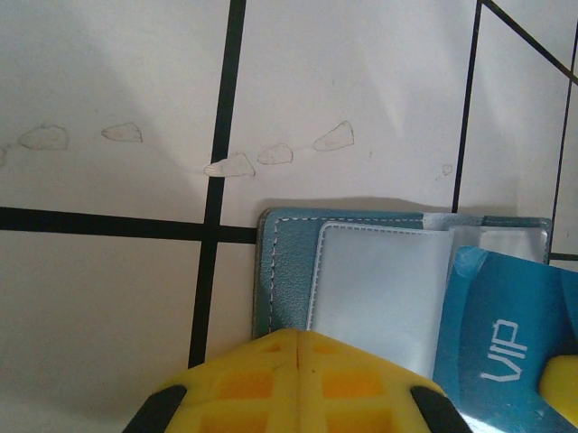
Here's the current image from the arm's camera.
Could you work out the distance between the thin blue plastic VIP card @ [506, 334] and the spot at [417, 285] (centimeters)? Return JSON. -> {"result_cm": 3.5}
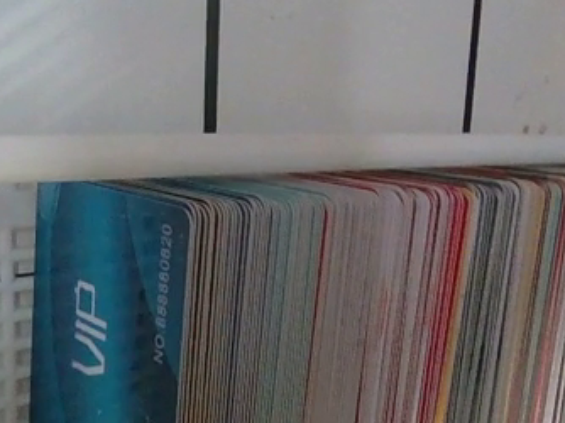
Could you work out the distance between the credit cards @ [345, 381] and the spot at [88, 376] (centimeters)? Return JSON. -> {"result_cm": 5.6}
